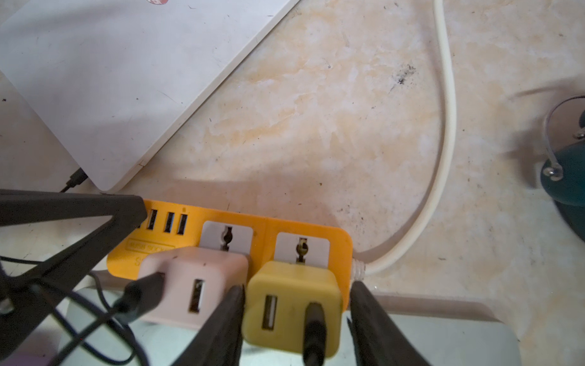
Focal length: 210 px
The yellow charger at pixel [293, 306] sits 9 cm from the camera.
Measured from the camera, the farther of the orange power strip at pixel [265, 230] and the point at [223, 285] is the orange power strip at pixel [265, 230].
Of the marbled tabletop at pixel [317, 91] and the pink charger at pixel [192, 282], the camera is closer to the pink charger.
Subtracting the depth of the point at [440, 296] from that of the point at [171, 188] gives 3 cm.
